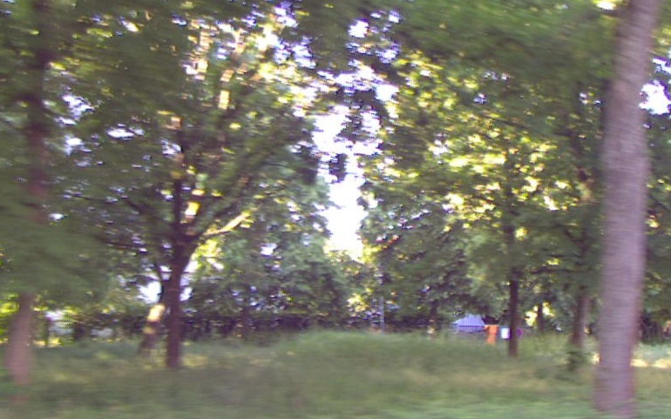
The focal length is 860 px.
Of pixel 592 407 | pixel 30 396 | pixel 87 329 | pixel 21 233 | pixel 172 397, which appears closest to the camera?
pixel 592 407

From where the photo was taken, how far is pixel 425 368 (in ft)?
55.7

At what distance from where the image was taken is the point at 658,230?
1827cm

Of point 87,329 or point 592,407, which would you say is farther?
point 87,329

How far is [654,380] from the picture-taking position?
17.2 m

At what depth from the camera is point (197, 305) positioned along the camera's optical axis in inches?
1372

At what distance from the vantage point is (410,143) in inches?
748

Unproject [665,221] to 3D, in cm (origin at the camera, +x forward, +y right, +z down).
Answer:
(1919, 709, 30)

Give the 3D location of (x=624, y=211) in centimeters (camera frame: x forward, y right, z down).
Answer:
(920, 298, 4)

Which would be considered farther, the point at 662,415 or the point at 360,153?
the point at 360,153

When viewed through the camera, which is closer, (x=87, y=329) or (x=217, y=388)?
(x=217, y=388)

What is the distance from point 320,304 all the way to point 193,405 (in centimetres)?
2536

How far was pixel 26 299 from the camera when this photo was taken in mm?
11194

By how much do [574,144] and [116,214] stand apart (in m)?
11.1

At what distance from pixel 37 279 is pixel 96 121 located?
337 cm

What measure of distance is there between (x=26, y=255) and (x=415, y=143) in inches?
417

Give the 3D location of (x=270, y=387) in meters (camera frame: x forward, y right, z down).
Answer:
(13.26, -1.03, 2.68)

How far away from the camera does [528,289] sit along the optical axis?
30.8m

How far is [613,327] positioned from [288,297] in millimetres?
28110

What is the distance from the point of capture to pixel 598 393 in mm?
9059

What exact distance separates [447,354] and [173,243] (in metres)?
6.91

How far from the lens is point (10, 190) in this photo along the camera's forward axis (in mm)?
10966

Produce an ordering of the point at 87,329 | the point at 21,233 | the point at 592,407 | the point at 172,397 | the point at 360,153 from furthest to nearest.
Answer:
the point at 87,329, the point at 360,153, the point at 172,397, the point at 21,233, the point at 592,407
